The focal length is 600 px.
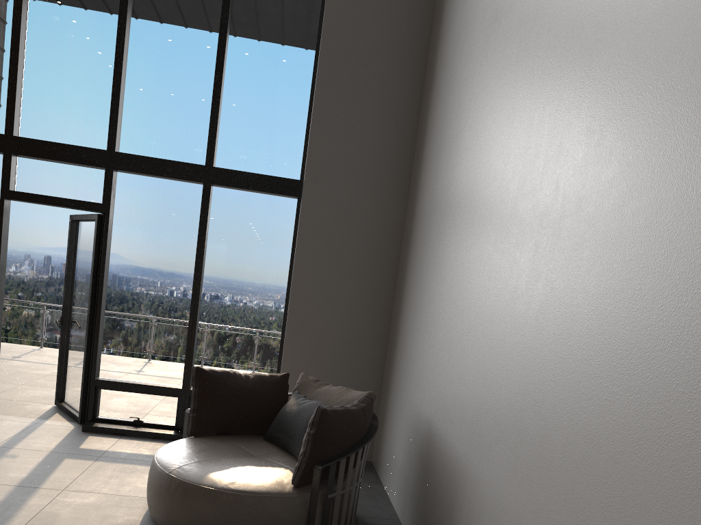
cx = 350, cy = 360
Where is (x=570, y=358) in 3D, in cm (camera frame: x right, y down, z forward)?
(76, 0, 206)

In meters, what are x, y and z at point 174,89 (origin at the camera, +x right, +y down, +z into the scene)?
(-1.58, -2.43, 5.38)

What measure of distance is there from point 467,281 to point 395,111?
8.80ft

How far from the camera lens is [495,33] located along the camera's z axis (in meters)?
3.38

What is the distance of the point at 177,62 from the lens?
536 cm

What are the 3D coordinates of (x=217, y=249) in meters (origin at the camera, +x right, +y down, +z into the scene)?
(-1.24, -1.03, 5.59)

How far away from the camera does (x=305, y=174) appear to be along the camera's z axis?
533 centimetres

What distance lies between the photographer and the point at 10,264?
2139cm

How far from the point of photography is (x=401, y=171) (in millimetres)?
5412

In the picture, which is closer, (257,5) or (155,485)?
(155,485)

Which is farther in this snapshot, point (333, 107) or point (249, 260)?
point (249, 260)

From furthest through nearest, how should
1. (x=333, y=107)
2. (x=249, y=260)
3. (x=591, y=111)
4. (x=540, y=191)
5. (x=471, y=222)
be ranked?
(x=249, y=260) > (x=333, y=107) > (x=471, y=222) > (x=540, y=191) > (x=591, y=111)

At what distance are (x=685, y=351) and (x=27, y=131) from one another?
567 cm

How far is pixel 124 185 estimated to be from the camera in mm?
5438

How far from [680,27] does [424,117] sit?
3.69 metres

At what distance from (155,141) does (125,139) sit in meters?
0.26

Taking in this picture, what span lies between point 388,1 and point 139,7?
7.17 feet

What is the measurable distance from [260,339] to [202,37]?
275 centimetres

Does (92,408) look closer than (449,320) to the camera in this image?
No

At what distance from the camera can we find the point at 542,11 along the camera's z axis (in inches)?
107

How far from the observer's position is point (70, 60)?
5266 millimetres

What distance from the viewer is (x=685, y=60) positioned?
162 cm

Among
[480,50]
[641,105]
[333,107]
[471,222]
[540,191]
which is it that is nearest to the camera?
[641,105]
